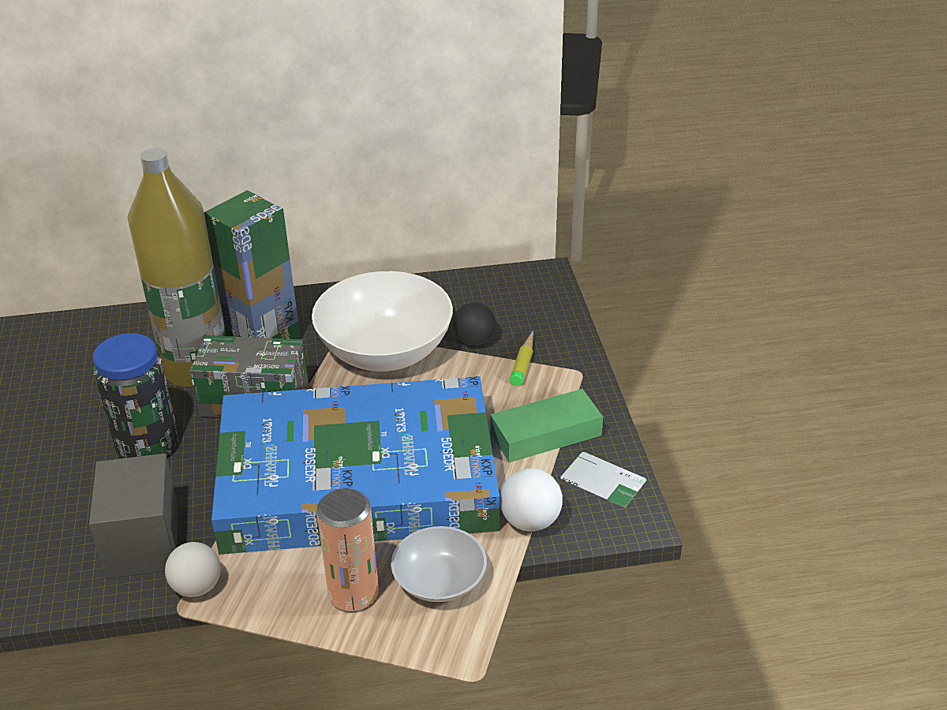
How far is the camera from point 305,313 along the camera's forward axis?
1663 millimetres

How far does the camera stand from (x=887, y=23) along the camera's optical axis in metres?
4.372

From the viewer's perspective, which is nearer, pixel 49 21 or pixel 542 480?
pixel 542 480

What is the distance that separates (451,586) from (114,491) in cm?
37.1

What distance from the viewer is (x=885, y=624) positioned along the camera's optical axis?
227.7 centimetres

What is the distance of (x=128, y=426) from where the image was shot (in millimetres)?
1389

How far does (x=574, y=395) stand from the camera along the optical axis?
4.827 feet

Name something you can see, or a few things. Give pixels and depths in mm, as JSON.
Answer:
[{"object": "box", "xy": [133, 514], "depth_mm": 1254}]

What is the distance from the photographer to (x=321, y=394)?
144.1 cm

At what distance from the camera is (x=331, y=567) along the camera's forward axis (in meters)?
1.216

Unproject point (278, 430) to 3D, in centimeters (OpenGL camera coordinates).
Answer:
(-22.4, -8.7, -139.3)

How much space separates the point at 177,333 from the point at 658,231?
2060 mm

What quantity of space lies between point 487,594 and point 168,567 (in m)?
0.331

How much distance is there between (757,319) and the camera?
301.6 centimetres

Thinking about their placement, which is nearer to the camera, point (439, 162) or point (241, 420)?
point (241, 420)

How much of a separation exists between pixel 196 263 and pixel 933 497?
68.33 inches

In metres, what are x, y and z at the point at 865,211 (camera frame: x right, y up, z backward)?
(1.098, 0.404, -3.397)

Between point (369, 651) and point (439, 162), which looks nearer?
point (369, 651)
